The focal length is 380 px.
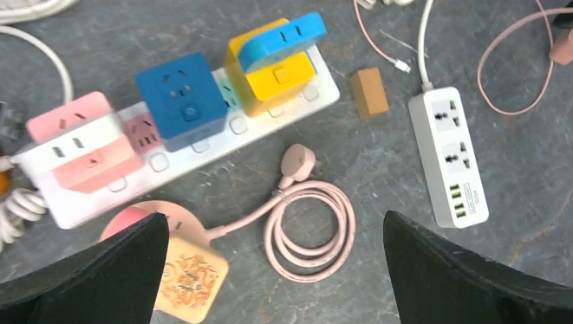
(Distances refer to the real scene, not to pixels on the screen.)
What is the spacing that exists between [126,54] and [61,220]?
0.578 feet

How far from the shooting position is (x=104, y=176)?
0.973 feet

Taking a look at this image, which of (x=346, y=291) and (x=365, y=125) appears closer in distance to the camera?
(x=346, y=291)

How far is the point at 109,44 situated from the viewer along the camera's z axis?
380mm

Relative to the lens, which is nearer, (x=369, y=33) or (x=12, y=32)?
(x=12, y=32)

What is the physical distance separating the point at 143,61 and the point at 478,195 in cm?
39.4

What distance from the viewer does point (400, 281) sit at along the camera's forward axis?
5.07 inches

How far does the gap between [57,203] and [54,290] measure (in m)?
0.293

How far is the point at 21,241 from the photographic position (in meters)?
0.340

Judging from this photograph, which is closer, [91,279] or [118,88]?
[91,279]

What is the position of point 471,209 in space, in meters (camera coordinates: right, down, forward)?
(0.207, 0.053, 0.421)

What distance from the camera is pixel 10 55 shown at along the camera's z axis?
357 mm

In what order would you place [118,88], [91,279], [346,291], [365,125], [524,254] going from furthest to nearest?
[524,254], [365,125], [346,291], [118,88], [91,279]

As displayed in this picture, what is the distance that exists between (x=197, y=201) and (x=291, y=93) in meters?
0.145

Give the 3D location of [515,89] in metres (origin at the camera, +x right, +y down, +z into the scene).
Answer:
(0.298, -0.094, 0.494)

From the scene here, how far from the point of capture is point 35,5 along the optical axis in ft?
1.128

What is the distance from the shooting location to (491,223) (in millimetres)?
462

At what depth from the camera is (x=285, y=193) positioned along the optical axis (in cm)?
38.3

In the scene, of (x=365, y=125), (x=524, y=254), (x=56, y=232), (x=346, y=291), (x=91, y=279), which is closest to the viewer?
(x=91, y=279)

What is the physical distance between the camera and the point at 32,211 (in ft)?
1.063

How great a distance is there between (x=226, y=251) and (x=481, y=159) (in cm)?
33.0

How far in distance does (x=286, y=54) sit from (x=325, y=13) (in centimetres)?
17.4

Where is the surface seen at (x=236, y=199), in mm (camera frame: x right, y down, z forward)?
(-53, 40, 391)
